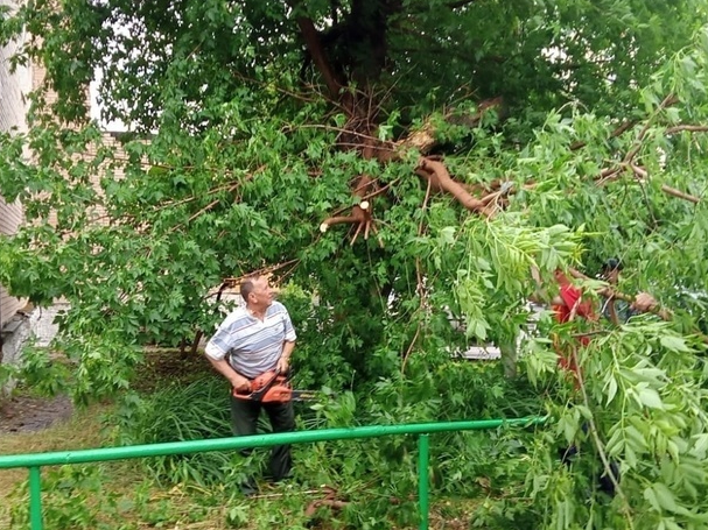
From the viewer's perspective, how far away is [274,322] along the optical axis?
5.02 metres

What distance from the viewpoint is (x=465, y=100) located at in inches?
244

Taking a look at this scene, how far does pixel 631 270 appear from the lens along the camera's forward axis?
11.6 feet

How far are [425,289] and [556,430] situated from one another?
2.18 m

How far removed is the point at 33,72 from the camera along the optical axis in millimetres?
14687

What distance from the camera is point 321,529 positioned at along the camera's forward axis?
4.18 meters

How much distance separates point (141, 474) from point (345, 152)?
9.54 ft

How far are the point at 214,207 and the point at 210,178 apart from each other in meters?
0.21

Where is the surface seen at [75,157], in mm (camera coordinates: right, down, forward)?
(-2075, -798, 5360)

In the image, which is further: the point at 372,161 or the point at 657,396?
the point at 372,161

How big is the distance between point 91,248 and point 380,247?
2107mm

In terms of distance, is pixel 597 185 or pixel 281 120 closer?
pixel 597 185

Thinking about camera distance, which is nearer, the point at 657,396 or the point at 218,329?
the point at 657,396

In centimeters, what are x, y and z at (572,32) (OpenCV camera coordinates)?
(180, -192, 591)

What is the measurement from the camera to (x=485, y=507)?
4307 millimetres

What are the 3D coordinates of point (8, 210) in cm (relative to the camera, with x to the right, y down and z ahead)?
(-452, -72, 944)

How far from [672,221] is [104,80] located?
4994mm

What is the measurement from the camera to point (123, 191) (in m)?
4.89

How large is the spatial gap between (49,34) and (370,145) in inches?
116

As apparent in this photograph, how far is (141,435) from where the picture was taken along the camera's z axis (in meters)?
5.23

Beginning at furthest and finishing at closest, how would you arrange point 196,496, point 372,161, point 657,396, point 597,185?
point 372,161 > point 196,496 > point 597,185 > point 657,396

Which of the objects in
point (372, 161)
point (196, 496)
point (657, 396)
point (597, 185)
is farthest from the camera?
point (372, 161)

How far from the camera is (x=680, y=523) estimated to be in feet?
8.92
